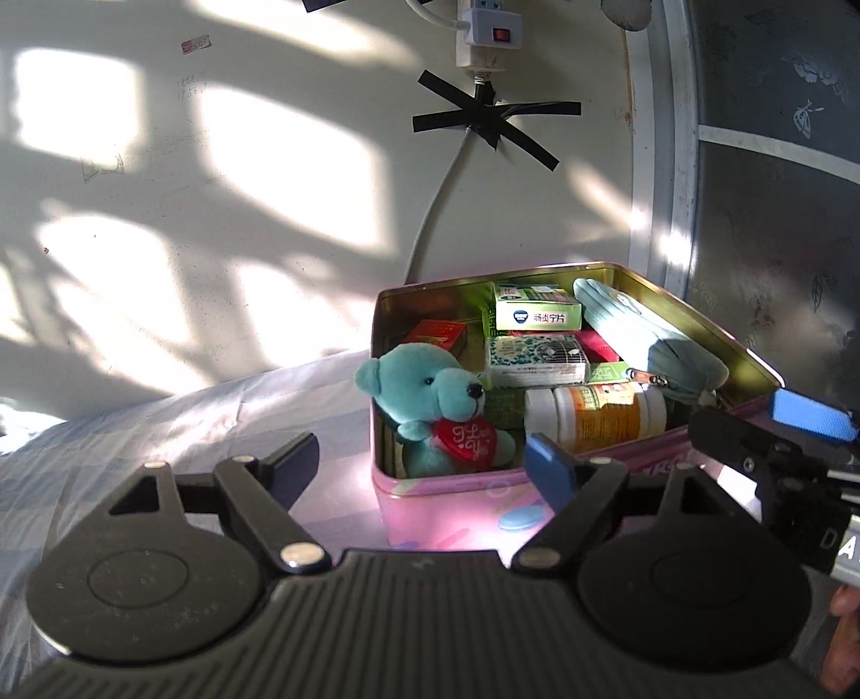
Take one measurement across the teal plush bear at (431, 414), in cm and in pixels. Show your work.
True size ≈ 6.0 cm
Endpoints: (398, 434), (482, 386)
Apparent size = √((482 - 398)² + (434 - 386)²) = 97 px
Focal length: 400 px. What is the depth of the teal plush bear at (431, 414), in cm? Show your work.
Distance = focal length × true size / apparent size = 400 × 6.0 / 97 = 24.7 cm
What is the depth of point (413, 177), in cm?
42.1
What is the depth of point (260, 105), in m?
0.332
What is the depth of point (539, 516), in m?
0.213
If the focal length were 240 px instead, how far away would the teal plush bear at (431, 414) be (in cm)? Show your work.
Distance = focal length × true size / apparent size = 240 × 6.0 / 97 = 14.8 cm
